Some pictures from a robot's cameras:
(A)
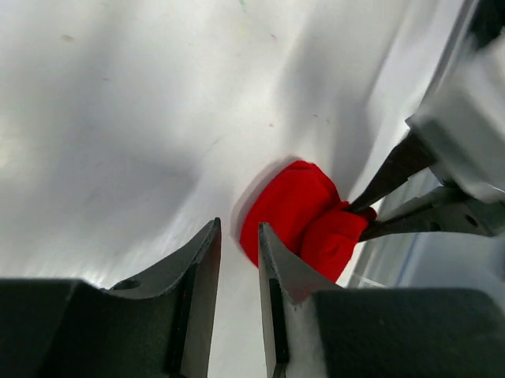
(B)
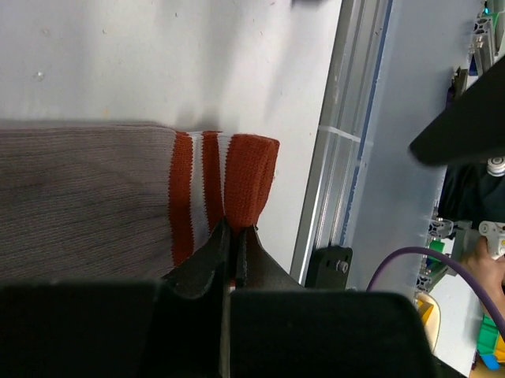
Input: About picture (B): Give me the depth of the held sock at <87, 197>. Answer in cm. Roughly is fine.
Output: 12
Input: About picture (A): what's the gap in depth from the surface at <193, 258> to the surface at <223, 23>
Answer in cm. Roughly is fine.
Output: 9
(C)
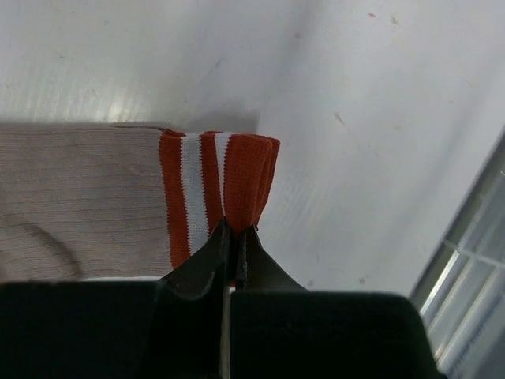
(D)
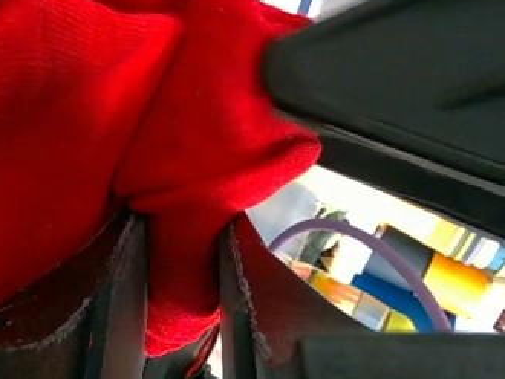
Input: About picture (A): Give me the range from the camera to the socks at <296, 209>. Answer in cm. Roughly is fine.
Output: 22
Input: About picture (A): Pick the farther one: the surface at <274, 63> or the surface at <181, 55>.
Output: surface at <274, 63>
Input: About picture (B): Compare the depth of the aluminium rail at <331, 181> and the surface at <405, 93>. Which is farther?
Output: surface at <405, 93>
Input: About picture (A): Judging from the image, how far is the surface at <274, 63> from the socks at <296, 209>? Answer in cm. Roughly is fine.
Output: 10
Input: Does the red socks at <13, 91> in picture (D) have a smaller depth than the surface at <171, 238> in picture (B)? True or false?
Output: true
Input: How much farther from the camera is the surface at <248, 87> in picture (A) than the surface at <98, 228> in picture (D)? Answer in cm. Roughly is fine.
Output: 8
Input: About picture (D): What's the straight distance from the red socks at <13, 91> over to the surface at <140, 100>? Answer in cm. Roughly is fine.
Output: 4
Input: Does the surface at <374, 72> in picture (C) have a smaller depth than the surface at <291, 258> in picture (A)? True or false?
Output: false
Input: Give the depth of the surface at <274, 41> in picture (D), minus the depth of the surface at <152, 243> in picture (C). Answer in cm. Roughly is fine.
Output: -5
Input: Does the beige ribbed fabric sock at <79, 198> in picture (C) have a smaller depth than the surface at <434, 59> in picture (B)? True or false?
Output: true
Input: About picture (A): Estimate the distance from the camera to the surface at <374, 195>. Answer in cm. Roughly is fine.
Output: 21
